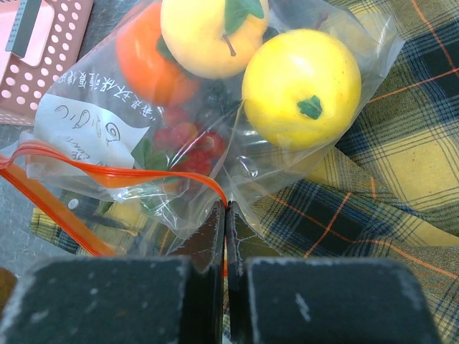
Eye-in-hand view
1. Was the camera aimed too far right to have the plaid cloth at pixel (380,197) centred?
no
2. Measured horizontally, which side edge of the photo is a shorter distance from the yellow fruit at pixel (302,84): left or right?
right
